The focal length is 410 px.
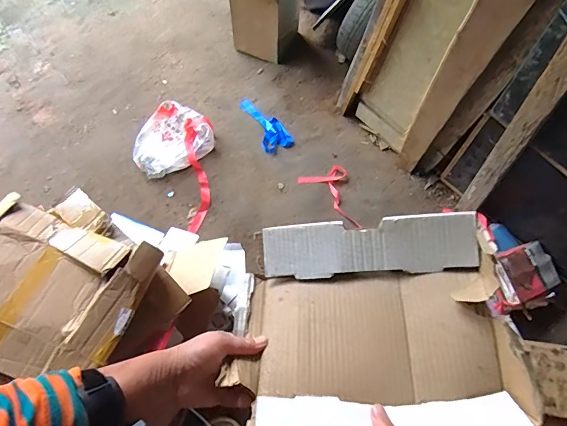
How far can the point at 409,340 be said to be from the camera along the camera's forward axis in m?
0.48

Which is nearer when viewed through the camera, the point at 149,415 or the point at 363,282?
the point at 149,415

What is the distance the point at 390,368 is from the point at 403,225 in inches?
6.81

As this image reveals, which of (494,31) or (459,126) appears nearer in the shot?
(494,31)

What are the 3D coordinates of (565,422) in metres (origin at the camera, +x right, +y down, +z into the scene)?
(0.781, 0.580, 1.126)

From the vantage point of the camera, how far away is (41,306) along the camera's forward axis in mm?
871

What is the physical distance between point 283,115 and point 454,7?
2.470 feet

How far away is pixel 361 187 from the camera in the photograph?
58.52 inches

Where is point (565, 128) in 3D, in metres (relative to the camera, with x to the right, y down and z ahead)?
(0.701, -0.209, 1.011)

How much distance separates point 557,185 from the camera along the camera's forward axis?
1.19 meters

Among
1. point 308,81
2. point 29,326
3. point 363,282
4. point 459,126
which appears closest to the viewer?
point 363,282

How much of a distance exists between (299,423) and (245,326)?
0.450ft

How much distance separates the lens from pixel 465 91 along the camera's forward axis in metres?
1.12

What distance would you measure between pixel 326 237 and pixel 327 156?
1.03 meters

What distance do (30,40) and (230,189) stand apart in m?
1.30

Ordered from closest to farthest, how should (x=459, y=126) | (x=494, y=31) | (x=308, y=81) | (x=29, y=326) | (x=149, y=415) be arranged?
(x=149, y=415) → (x=29, y=326) → (x=494, y=31) → (x=459, y=126) → (x=308, y=81)

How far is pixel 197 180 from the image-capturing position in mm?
1491

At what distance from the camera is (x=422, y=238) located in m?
0.51

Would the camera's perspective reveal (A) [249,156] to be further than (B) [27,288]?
Yes

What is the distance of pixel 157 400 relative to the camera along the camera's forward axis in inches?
16.59

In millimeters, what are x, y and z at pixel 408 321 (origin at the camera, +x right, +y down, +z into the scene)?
(151, 131, 492)

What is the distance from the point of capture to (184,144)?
4.909 feet

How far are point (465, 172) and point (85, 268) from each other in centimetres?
118.7
